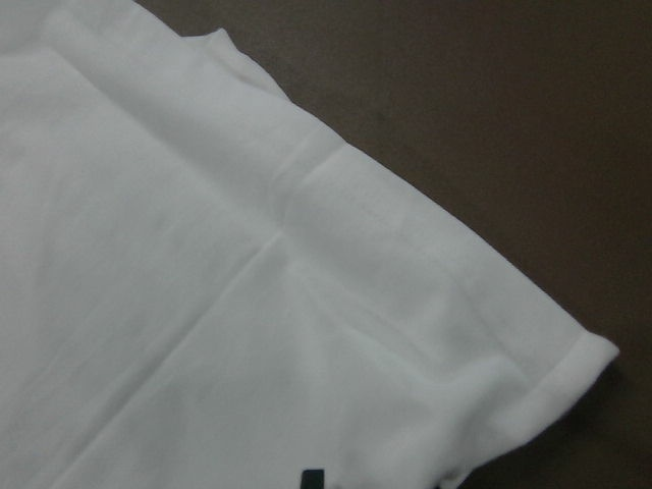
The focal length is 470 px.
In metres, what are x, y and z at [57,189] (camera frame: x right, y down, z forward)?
(-0.134, -0.026, 0.234)

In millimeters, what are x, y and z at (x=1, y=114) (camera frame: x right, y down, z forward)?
(-179, -70, 257)

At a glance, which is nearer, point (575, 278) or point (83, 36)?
point (575, 278)

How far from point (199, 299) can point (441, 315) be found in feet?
0.329

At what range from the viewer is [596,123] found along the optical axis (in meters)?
0.182

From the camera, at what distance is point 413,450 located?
160 millimetres

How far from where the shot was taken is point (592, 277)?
16.8 cm

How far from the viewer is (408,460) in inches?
6.27

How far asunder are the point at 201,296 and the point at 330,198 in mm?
69

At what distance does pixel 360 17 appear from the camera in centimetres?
22.3

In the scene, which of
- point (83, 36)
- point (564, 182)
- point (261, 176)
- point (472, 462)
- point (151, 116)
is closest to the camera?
point (472, 462)

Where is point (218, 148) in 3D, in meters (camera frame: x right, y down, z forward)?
(-0.049, -0.043, 0.213)

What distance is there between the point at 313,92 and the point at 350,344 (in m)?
0.117

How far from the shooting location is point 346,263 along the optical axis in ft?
0.618

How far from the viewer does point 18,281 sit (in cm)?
22.5

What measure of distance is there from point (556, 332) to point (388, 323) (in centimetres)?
5.8

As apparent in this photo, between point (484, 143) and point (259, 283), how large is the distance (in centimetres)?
10.9

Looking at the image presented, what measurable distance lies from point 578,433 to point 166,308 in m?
0.163

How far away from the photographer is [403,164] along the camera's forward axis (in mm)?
198

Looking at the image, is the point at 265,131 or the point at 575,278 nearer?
the point at 575,278

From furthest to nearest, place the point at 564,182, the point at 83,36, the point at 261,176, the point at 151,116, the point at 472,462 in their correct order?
the point at 83,36 > the point at 151,116 > the point at 261,176 > the point at 564,182 > the point at 472,462

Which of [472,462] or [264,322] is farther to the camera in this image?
[264,322]

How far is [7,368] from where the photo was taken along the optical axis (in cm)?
21.3
